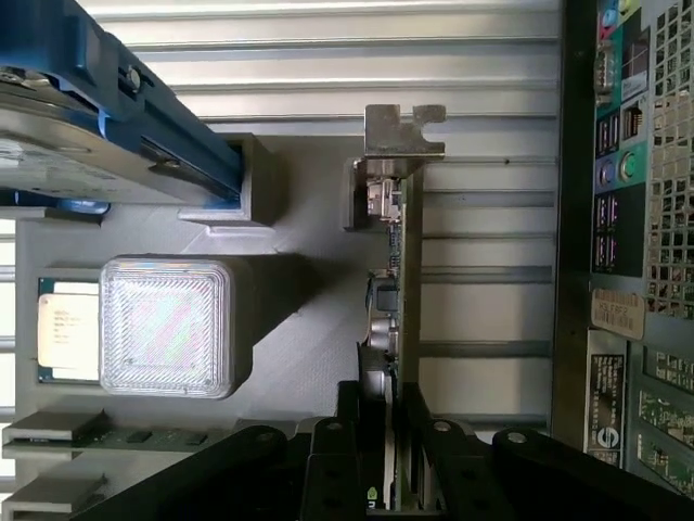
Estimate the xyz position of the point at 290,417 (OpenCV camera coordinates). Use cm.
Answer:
(-3.0, 8.0, 22.5)

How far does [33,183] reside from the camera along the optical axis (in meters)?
0.168

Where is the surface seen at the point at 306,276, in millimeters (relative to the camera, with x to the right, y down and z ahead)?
(-21, 6, 224)

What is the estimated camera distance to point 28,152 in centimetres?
11.9

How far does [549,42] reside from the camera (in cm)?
22.0

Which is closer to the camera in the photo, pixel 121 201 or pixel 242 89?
pixel 121 201

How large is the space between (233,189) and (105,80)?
9.3 cm

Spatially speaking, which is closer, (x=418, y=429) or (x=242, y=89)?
(x=418, y=429)

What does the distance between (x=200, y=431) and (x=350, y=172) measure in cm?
15.8

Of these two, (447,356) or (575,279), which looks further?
(447,356)

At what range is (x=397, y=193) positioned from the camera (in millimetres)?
146

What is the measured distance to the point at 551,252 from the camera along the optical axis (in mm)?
223

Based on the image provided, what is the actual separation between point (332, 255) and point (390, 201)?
80 mm

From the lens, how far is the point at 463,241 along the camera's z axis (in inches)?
8.92

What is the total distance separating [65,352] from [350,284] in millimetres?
149

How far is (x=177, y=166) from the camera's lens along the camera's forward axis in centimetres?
13.6

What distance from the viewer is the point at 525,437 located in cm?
10.0
